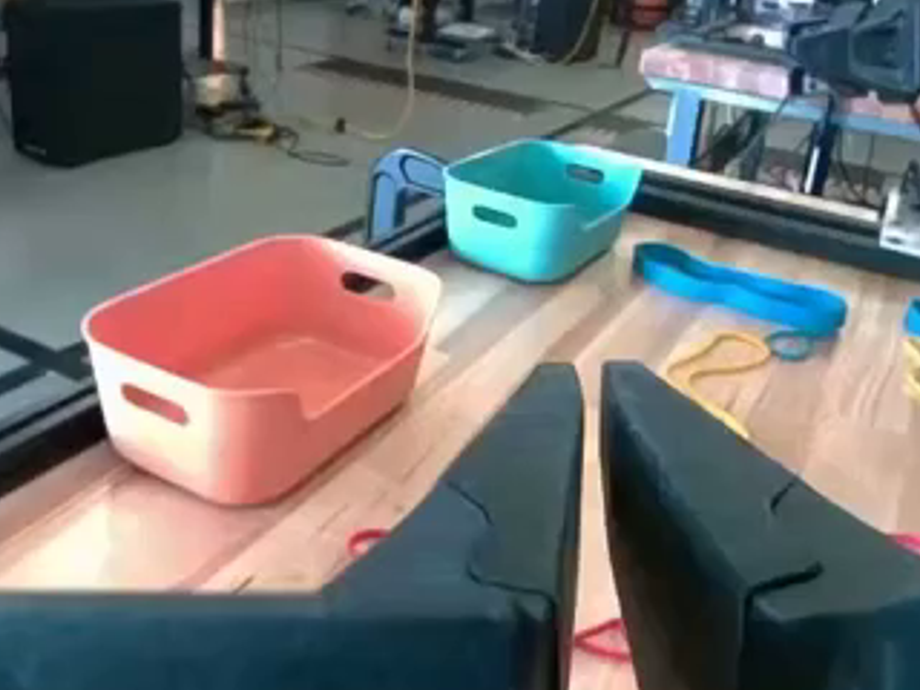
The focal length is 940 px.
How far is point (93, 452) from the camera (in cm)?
39.2
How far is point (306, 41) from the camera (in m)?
5.37
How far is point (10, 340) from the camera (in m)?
2.17
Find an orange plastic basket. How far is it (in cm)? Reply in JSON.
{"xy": [260, 352], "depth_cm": 47.5}
